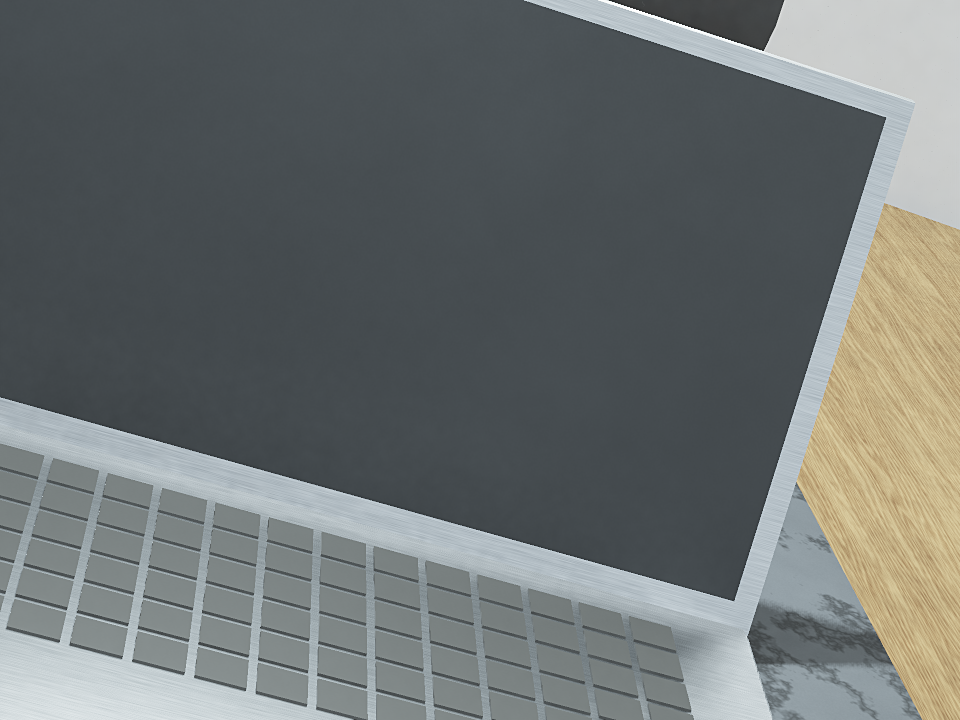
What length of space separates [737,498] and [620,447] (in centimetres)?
4.8

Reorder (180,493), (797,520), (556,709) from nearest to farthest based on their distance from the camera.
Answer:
(556,709) < (180,493) < (797,520)

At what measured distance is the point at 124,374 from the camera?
2.527ft

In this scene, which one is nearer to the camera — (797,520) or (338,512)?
(338,512)

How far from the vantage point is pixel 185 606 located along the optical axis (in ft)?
2.290

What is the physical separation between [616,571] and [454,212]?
5.62 inches

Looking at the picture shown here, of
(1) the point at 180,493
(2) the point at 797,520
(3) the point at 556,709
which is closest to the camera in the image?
(3) the point at 556,709

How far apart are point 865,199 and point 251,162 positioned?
0.221m

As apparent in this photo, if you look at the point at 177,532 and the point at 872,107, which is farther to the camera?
the point at 872,107

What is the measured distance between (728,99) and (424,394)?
15.0cm

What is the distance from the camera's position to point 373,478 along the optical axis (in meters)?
0.788

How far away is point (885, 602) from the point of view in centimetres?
274.9

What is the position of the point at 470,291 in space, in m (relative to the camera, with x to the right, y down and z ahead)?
(-0.003, -0.024, 0.785)

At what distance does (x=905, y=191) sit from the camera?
14.663 feet

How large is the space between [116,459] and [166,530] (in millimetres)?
47

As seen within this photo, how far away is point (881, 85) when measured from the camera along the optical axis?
4394 millimetres

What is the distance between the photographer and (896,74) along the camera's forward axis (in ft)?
14.383

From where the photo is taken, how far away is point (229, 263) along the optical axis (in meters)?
0.771

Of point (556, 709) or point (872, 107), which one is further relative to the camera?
point (872, 107)

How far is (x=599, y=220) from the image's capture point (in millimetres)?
789

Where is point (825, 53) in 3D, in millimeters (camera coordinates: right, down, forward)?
(679, -602, 4379)

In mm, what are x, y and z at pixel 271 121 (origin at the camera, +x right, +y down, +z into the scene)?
(-72, -82, 768)

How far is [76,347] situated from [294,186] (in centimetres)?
9.3
